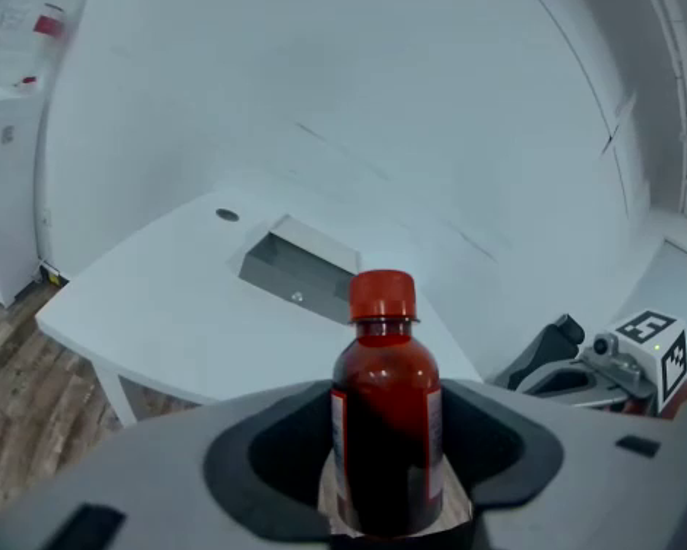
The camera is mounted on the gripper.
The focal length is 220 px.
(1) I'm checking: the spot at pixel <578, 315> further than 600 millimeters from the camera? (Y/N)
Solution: Y
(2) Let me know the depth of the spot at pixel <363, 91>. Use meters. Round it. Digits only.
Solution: 0.52
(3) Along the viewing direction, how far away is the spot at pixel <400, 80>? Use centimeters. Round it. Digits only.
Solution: 50
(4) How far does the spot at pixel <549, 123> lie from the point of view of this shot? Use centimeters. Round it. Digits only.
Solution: 53
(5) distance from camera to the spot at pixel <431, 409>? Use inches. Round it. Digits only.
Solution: 3
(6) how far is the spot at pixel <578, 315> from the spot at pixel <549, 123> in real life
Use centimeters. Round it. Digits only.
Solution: 161
